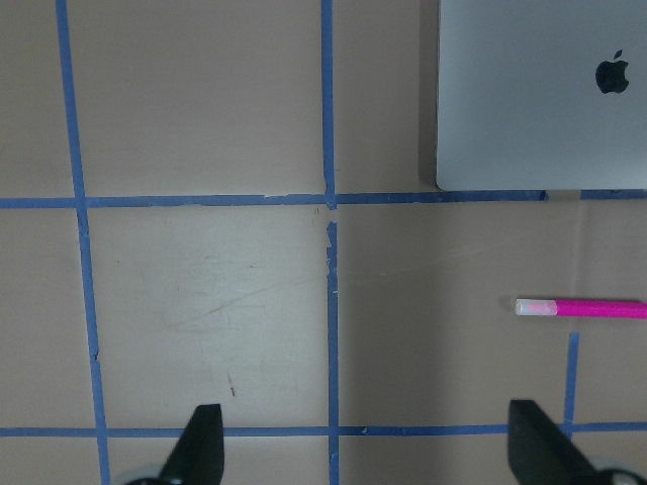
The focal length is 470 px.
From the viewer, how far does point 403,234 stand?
0.453 meters

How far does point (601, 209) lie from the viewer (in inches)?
17.53

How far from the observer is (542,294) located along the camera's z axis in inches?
18.26

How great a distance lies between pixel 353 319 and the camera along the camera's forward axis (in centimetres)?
47.1

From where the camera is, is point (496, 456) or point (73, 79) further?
point (496, 456)

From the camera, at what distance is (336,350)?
1.564ft

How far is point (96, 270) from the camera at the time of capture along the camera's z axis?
1.521ft

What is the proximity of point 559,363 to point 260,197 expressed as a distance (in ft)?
1.123

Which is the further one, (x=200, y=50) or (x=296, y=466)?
(x=296, y=466)

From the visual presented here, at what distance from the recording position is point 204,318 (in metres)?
0.472

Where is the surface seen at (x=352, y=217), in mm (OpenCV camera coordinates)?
(20, -22, 451)

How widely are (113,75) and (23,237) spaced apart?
0.182 m

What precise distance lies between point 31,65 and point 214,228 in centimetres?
21.9

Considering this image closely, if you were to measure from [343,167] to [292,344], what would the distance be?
183 mm

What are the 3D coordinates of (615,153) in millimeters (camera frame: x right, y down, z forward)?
(258, -80, 429)

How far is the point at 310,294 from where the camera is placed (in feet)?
1.529

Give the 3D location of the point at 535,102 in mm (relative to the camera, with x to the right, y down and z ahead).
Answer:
(181, -124, 421)

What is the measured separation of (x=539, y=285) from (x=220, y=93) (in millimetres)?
353

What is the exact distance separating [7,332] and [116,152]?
22.0 cm

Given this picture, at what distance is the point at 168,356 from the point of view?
1.573 ft
